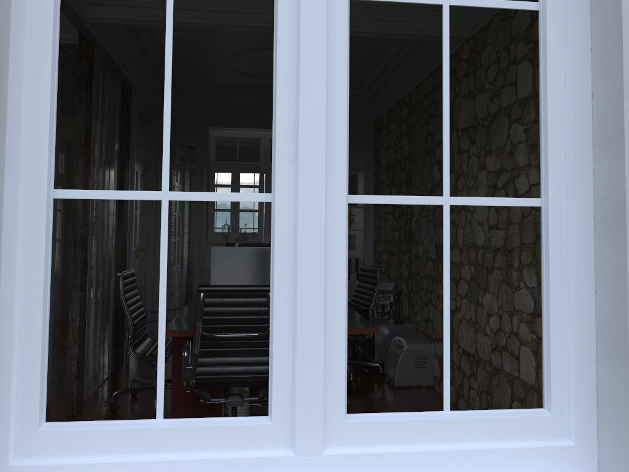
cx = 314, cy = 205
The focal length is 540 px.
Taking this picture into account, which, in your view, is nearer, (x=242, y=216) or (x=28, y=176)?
(x=28, y=176)

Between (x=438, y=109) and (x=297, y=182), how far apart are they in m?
3.59

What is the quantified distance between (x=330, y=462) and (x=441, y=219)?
3.46m

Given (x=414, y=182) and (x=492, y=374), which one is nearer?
(x=492, y=374)

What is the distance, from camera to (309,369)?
4.44 feet

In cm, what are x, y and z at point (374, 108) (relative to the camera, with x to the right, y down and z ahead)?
(76, -123, 687)

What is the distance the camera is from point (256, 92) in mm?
6535

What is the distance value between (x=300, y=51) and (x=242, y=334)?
2.06 meters

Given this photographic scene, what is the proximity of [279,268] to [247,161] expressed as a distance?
6.07m

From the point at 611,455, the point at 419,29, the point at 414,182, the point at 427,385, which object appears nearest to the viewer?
the point at 611,455

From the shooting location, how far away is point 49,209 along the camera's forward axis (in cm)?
133

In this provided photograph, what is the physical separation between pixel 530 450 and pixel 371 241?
18.7 ft

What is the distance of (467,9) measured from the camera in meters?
3.92

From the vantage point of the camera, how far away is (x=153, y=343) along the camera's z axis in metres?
4.32

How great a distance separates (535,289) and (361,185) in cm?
512

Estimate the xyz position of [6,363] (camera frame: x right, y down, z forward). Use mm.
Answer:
(-722, 370, 1275)

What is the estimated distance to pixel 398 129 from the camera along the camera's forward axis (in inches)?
235

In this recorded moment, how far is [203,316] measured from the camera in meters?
3.02

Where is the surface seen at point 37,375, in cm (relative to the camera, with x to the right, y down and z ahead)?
(-66, 40, 129)

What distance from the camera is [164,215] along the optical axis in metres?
1.37

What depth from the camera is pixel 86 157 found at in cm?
403

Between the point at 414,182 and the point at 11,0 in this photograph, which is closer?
the point at 11,0

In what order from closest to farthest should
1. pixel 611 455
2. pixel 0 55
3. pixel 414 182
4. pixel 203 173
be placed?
pixel 0 55 < pixel 611 455 < pixel 414 182 < pixel 203 173
